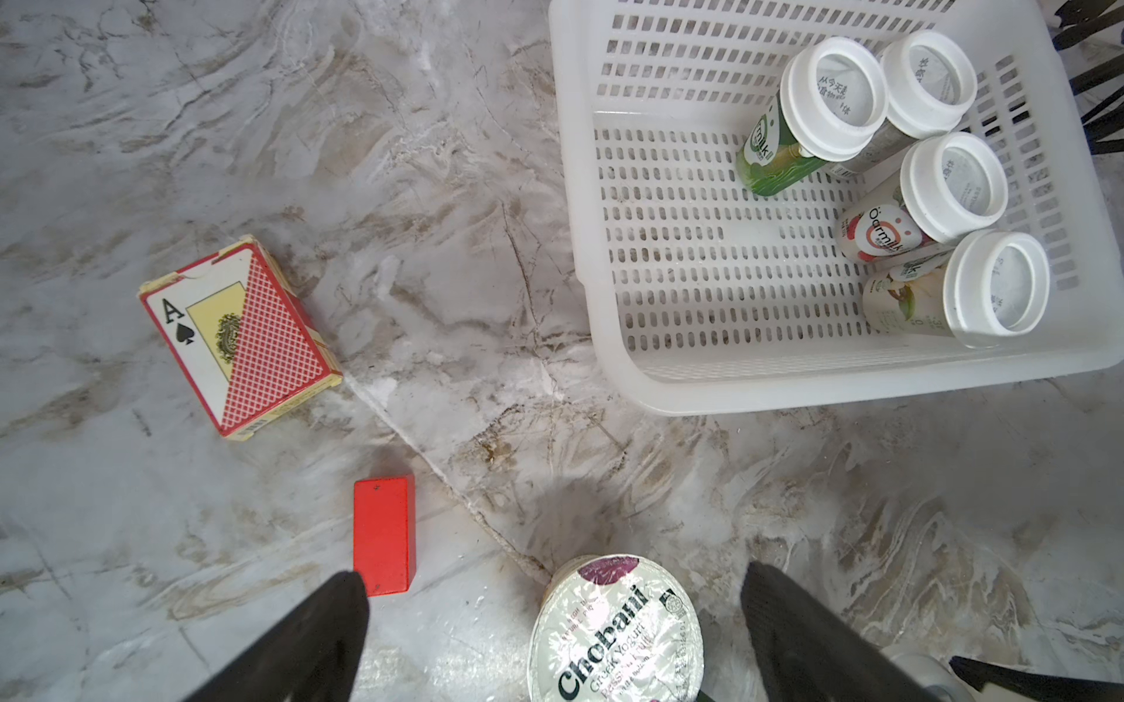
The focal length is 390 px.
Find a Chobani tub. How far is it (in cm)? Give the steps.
Location: (614, 633)
Endpoints: (533, 627), (700, 627)
Size in the image = 700 - 533 = 167 px
Actual size ≈ 8.9 cm
Depth = focal length * actual size / size in the image = 390 * 8.9 / 167 = 20.8 cm
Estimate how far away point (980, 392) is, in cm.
34.2
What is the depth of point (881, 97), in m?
0.242
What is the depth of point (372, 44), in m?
0.287
